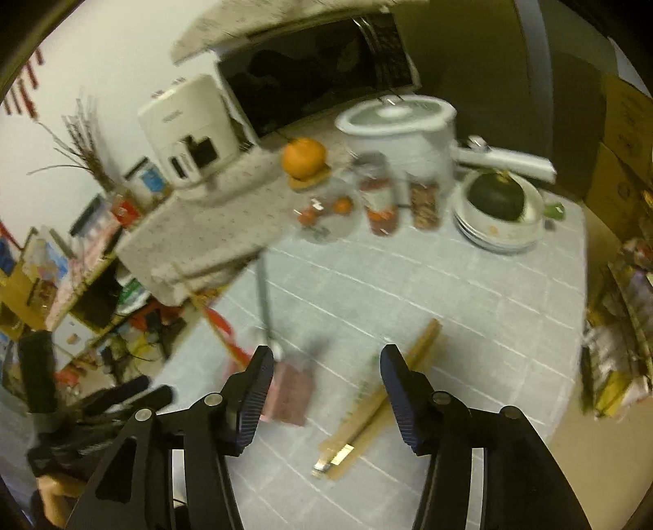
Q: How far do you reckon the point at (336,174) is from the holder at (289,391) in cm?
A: 37.4
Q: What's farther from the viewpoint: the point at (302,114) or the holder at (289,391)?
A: point at (302,114)
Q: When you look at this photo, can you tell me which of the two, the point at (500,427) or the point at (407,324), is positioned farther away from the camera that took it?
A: point at (407,324)
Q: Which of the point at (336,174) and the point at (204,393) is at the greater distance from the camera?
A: point at (336,174)
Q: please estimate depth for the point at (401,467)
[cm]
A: 23.1
